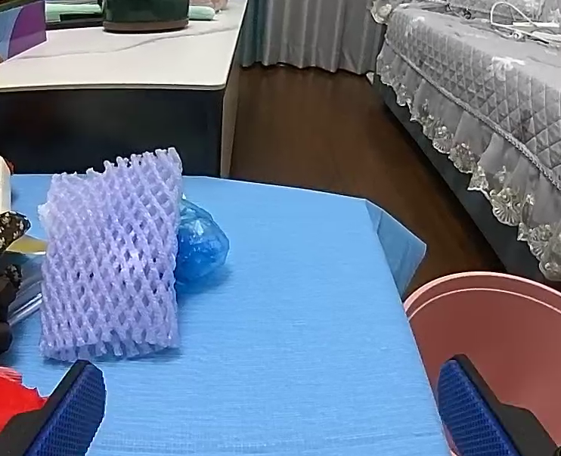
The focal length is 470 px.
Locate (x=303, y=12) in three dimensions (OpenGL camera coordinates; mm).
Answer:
(115, 1049, -2091)

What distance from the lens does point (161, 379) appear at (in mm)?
254

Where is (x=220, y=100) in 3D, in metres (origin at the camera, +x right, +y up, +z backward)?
(-0.056, 0.119, -0.421)

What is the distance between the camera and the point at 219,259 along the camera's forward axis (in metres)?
0.32

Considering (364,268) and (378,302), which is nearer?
(378,302)

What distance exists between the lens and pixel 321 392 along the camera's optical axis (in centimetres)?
25.7

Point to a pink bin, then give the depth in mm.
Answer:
[536,351], 425 mm

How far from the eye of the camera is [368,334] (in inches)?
11.82

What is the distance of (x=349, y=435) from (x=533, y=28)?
169.9 centimetres

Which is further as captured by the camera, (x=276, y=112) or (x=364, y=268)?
(x=276, y=112)

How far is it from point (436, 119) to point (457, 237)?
0.33m

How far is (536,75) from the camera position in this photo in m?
0.74

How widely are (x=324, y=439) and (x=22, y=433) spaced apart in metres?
0.19

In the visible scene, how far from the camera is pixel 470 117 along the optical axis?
95.5 cm

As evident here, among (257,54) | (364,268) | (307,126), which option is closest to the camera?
(364,268)

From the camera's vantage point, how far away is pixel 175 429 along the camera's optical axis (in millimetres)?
226

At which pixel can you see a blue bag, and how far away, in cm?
(203, 237), 31.1 cm

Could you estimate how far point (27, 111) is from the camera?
1.327ft

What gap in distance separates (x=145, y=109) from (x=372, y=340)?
0.29 meters
